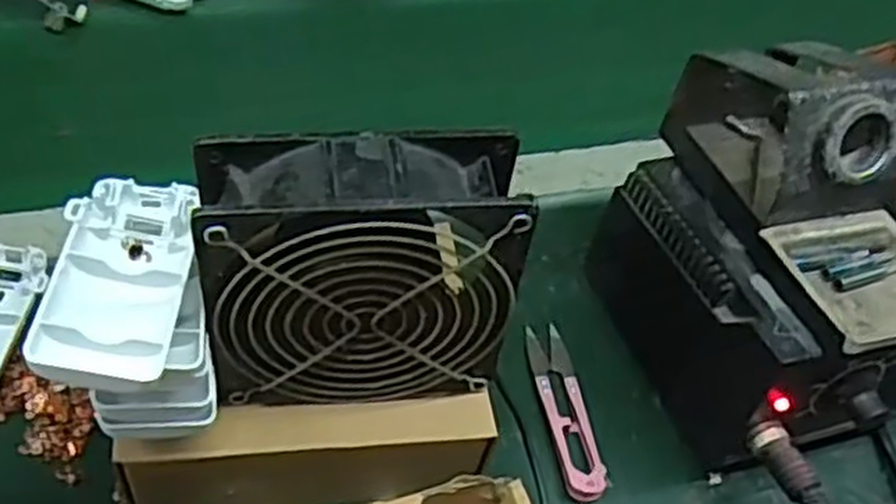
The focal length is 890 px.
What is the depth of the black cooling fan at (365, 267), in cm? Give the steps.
Opposite edges: (193, 227), (535, 227)
Physical size ≈ 13.6 cm
Size in the image = 535 − 193 = 342 px
Depth = focal length × physical size / size in the image = 890 × 13.6 / 342 = 35.4 cm
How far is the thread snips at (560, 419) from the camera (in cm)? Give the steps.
Opposite edges: (531, 328), (587, 503)
Physical size ≈ 9.4 cm
Size in the image = √((587 − 531)² + (503 − 328)²) = 184 px
Depth = focal length × physical size / size in the image = 890 × 9.4 / 184 = 45.5 cm
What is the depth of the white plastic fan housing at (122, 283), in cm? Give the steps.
Opposite edges: (132, 179), (76, 386)
Physical size ≈ 8.0 cm
Size in the image = √((132 − 76)² + (386 − 179)²) = 214 px
Depth = focal length × physical size / size in the image = 890 × 8.0 / 214 = 33.3 cm
